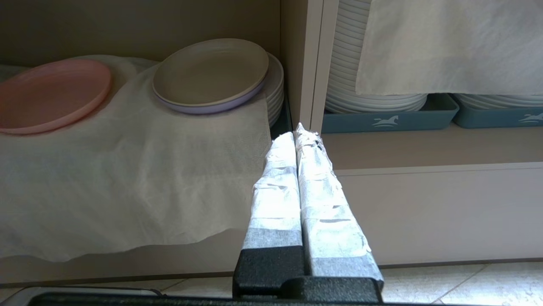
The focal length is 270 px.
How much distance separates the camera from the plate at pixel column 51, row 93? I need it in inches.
18.4 inches, roughly.
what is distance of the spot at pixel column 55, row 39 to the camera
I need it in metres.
0.575 metres from the camera.
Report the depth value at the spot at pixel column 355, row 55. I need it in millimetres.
388 millimetres.
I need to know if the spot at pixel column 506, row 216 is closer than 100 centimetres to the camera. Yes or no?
Yes.
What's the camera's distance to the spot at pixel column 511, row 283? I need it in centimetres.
65.2 centimetres from the camera.
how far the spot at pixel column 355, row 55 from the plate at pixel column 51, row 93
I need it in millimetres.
Straight line: 513 millimetres.
